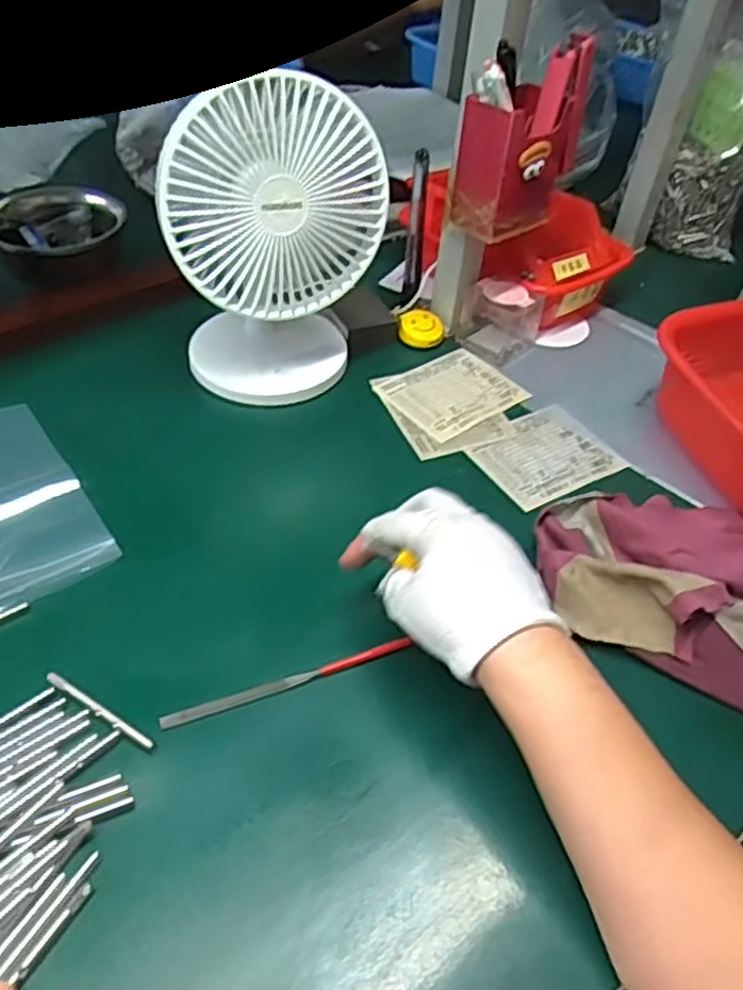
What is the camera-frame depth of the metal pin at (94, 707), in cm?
42.2
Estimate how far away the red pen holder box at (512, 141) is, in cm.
59.4
